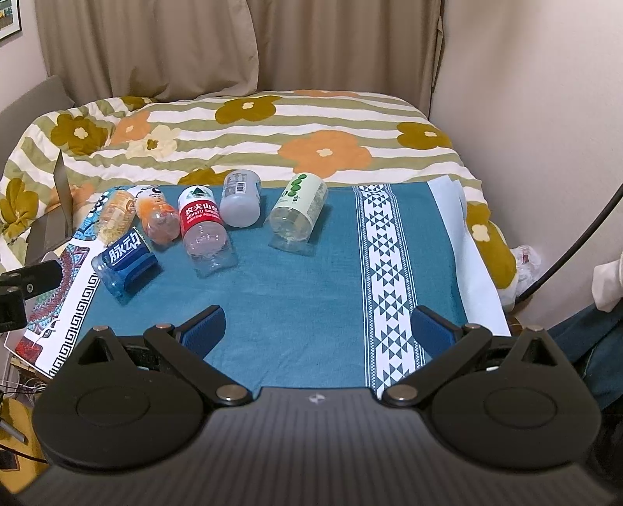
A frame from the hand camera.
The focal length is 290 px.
The camera sees the point at [335, 74] at a depth of 130.4 centimetres.
A string stretched from the point at [157, 39] to the point at [317, 252] would measure 148.4 centimetres.
From the viewpoint of this photo, the point at [317, 252] is 40.2 centimetres away.
The camera depth at the point at [222, 125] is 102.6 centimetres.
The camera sees the point at [484, 249] at a depth of 54.7 centimetres.
In this photo, of the point at [157, 39] and the point at [496, 345], the one closer to the camera is the point at [496, 345].
